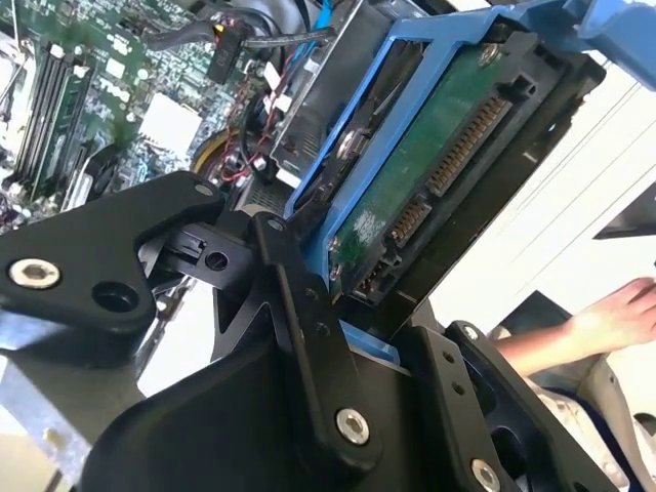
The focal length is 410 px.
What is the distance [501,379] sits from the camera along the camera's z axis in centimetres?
10.6

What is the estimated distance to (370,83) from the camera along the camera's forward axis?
0.551ft

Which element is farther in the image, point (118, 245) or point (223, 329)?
point (223, 329)

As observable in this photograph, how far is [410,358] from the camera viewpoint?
0.341 ft

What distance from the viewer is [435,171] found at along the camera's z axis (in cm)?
10.1

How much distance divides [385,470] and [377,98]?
0.413ft

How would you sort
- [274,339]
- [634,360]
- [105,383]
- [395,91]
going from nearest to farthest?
[105,383], [274,339], [395,91], [634,360]

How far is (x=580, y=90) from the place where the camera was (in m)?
0.088

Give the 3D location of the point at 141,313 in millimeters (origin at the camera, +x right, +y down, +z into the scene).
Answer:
(-31, 12, 67)

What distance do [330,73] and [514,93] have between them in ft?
0.626

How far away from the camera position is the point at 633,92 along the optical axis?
0.395m

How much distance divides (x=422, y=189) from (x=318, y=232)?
0.045 metres

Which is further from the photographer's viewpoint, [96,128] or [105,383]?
[96,128]

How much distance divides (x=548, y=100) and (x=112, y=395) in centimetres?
10.4

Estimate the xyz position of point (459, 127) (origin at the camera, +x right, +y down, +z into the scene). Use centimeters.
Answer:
(3.2, -2.8, 9.8)

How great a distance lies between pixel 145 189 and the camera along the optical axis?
0.098 metres

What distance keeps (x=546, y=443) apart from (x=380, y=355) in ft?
0.139

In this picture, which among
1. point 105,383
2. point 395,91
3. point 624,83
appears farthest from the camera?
point 624,83

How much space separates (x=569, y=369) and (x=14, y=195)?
122.2cm

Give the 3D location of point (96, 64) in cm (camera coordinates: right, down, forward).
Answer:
(-20.8, -16.3, 36.4)

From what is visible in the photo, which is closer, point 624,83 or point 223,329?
point 223,329

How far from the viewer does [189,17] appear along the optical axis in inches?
13.88

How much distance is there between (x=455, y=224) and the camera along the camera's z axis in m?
0.102
